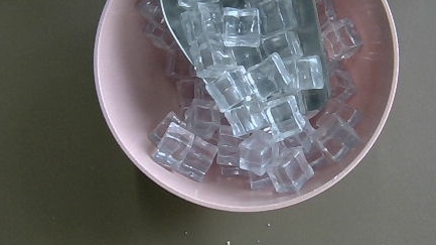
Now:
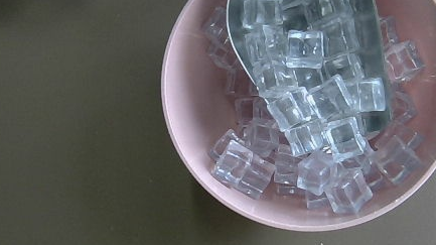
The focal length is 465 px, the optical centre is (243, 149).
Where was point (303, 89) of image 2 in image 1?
[242, 68]
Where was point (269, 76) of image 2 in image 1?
[207, 55]
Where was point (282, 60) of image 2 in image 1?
[220, 39]
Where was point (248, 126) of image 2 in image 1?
[189, 108]
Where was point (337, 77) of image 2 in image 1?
[275, 55]
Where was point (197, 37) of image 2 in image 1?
[133, 16]
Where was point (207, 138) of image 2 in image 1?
[148, 121]
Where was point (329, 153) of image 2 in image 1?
[269, 133]
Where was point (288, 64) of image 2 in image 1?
[226, 42]
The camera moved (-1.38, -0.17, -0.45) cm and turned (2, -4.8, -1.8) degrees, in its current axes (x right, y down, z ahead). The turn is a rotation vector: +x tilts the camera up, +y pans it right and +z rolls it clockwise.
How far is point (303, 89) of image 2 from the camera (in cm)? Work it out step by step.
In image 1: (242, 68)
Lens distortion: small
Without the rotation = (242, 68) rotated by (-2, 4.8, 1.8) degrees = (283, 85)
Shift in x = 283 - 303 = -20 px
Pixels from centre = 283 - 243 = 40 px
Depth = (focal length * move right - pixels from centre * move ahead) / shift = (465 * (-1.38) - 40 * (-0.45)) / (-20) = (-641.7 - (-18)) / (-20) = -623.7 / (-20) = 31.2 cm
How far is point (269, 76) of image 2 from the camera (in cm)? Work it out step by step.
In image 1: (207, 55)
Lens distortion: small
Without the rotation = (207, 55) rotated by (-2, 4.8, 1.8) degrees = (249, 72)
Shift in x = 249 - 269 = -20 px
Pixels from centre = 249 - 243 = 6 px
Depth = (focal length * move right - pixels from centre * move ahead) / shift = (465 * (-1.38) - 6 * (-0.45)) / (-20) = (-641.7 - (-2.7)) / (-20) = -639 / (-20) = 31.9 cm
